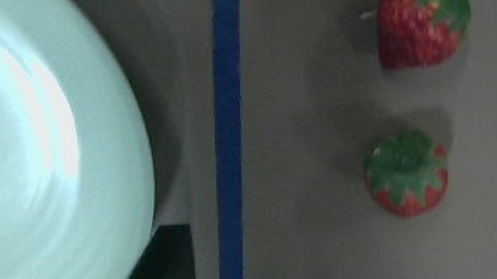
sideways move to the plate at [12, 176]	left 135 millimetres
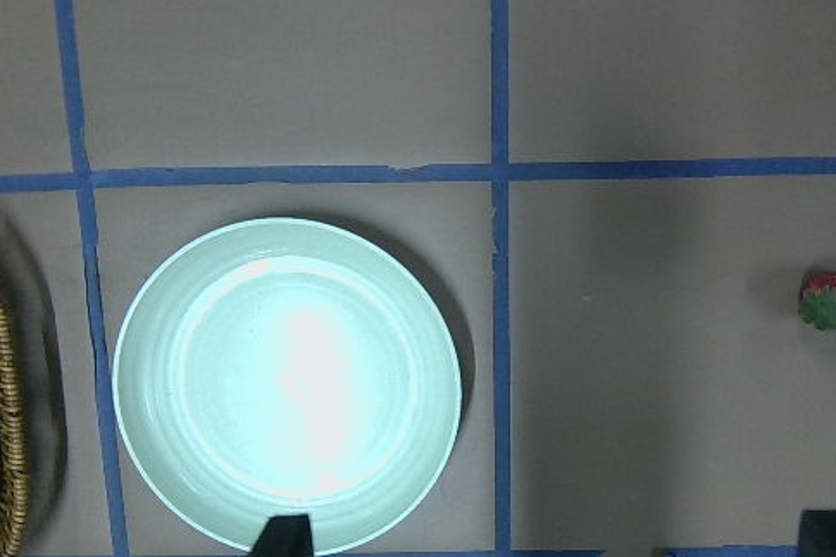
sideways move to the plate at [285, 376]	left 143 millimetres
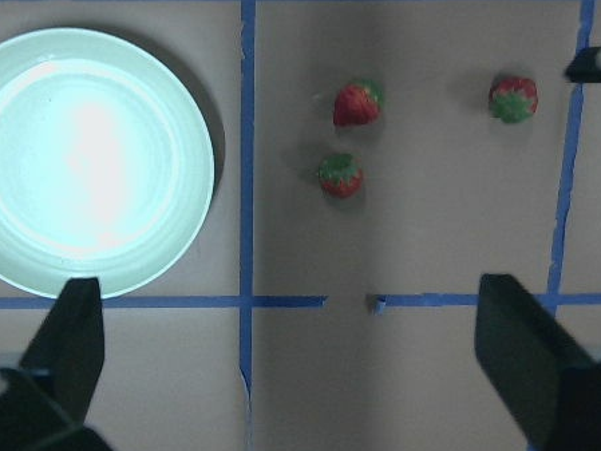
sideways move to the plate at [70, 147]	left 143 millimetres
